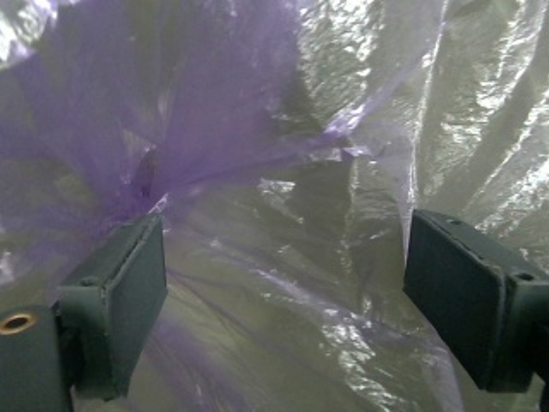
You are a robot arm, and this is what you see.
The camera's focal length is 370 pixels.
Depth reading at the spot at (x=436, y=309)?
1. 4.6 centimetres 2. 9.1 centimetres
2
Say which is nearer to the lens: the spot at (x=467, y=242) or the spot at (x=95, y=292).
1. the spot at (x=95, y=292) 2. the spot at (x=467, y=242)
1
Say the depth of the spot at (x=450, y=292).
1. 8.6 centimetres 2. 17.0 centimetres 3. 4.4 centimetres
1
Need depth of the spot at (x=462, y=323) from the camera.
1. 25.8 centimetres 2. 14.5 centimetres 3. 8.1 centimetres 4. 4.6 centimetres
3
Could you estimate how far the spot at (x=527, y=351) is from the camera?
1. 1.9 centimetres 2. 4.6 centimetres 3. 7.2 centimetres 4. 2.9 centimetres
3
Give me the range from the camera to the spot at (x=112, y=388).
1. 2.7 centimetres 2. 6.6 centimetres 3. 4.2 centimetres 4. 10.5 centimetres
2
